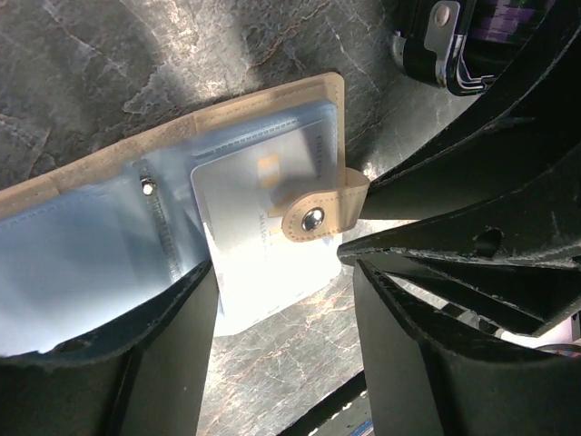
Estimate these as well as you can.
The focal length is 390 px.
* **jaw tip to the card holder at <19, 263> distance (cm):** 9
